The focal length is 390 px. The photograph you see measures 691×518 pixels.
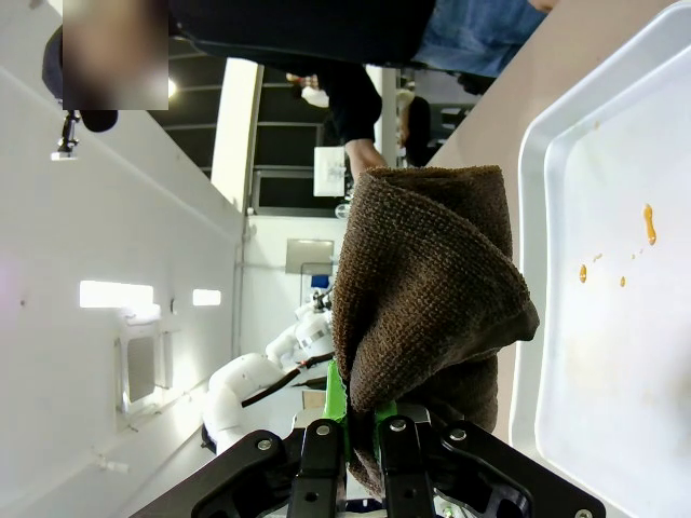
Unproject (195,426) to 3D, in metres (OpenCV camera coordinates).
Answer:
(-1.624, 1.732, 3.832)

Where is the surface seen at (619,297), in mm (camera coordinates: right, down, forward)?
(216, 24, 258)

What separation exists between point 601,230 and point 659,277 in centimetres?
7.9

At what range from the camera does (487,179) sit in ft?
0.358

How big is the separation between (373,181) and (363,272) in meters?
0.025

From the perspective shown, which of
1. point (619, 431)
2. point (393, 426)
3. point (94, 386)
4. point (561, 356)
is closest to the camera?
point (393, 426)

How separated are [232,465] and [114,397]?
289.8 cm

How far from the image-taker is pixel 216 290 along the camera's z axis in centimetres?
474.9

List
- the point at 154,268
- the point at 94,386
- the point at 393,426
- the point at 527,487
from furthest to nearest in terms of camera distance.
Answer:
the point at 154,268 > the point at 94,386 > the point at 393,426 > the point at 527,487

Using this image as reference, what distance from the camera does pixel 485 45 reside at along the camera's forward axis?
567 mm

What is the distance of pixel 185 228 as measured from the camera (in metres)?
3.722

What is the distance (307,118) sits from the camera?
5.553 meters

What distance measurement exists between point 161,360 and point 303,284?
2707mm

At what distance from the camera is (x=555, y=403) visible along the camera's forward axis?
0.334m

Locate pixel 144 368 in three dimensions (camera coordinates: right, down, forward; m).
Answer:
(-1.615, 0.813, 2.809)

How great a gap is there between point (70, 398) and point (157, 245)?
160.8 centimetres

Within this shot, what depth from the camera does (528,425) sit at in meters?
0.363

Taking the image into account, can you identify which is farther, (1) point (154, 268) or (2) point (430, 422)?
(1) point (154, 268)

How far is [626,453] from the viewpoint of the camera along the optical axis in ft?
0.722

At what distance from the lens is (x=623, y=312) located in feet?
0.823

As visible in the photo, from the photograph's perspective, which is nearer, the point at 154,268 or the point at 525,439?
the point at 525,439

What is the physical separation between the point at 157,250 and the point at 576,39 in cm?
337.6

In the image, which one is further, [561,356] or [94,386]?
[94,386]
